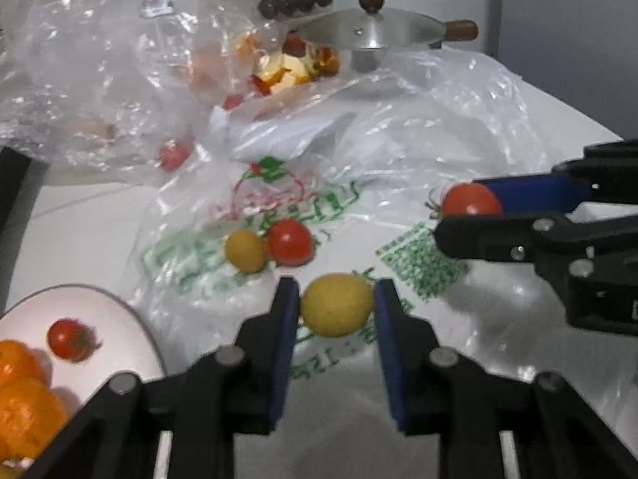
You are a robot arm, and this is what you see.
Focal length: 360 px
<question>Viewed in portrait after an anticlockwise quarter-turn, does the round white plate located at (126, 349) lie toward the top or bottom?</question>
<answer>bottom</answer>
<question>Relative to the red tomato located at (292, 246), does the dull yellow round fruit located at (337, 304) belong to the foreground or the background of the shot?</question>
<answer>the foreground</answer>
